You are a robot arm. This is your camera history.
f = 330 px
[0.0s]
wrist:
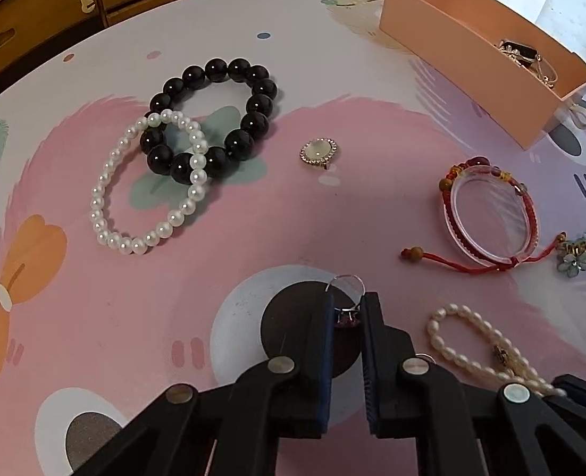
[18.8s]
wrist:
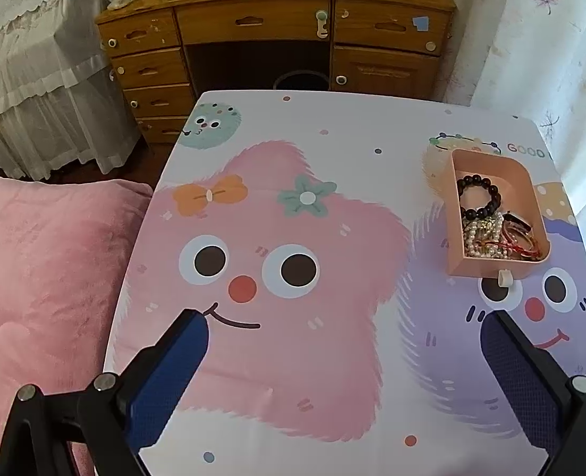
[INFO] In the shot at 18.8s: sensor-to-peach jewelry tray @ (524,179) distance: 38 cm.
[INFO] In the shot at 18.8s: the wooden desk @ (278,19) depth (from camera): 80 cm.
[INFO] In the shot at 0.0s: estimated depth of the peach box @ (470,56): 18 cm.
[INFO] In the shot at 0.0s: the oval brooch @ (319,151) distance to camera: 17 cm.
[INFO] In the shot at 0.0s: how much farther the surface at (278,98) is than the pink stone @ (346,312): 6 cm.
